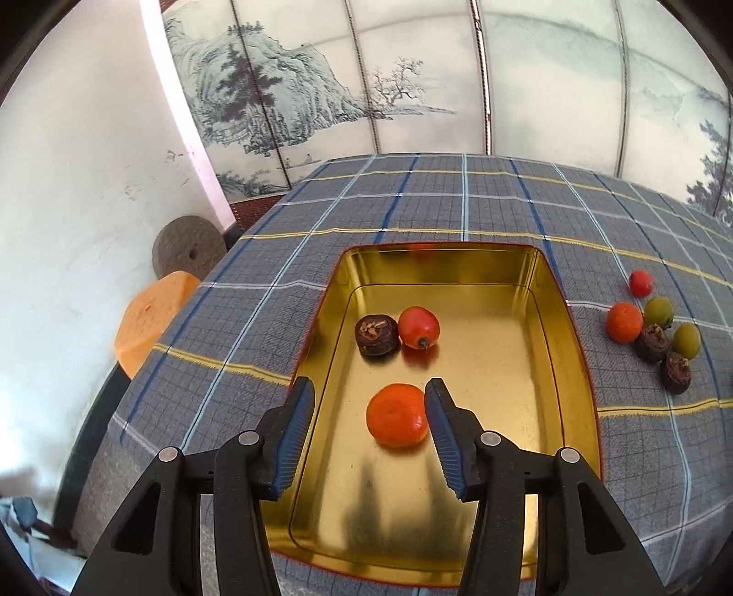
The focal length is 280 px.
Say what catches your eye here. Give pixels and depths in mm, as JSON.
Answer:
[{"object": "dark brown fruit", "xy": [377, 335], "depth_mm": 211}, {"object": "round stone", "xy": [188, 245], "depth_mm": 1273}, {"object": "orange stool", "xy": [147, 317], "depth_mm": 616}, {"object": "painted screen", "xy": [412, 69], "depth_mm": 694}, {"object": "red fruit", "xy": [418, 327], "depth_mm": 202}, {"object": "gold tin", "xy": [568, 367], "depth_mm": 151}]

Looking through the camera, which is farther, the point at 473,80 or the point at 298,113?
the point at 298,113

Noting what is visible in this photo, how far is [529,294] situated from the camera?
0.229 m

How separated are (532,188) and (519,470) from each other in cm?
47.3

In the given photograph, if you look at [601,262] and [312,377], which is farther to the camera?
[601,262]

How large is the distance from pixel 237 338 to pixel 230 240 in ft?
5.358

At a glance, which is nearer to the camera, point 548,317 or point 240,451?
point 240,451

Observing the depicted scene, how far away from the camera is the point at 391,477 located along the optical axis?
156mm

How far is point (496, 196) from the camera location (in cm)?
37.3

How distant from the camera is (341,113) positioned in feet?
3.179

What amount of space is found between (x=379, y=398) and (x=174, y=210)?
1637 millimetres

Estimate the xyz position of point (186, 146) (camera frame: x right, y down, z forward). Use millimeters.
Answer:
(-1053, -947, 1180)

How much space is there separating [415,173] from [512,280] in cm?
33.3

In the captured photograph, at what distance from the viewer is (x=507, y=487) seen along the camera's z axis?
54 mm

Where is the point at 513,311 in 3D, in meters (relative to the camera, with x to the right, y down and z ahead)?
(0.129, 0.001, 0.226)

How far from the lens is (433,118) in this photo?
803 mm

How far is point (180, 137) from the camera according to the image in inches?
44.12

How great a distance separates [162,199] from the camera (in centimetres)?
114.0
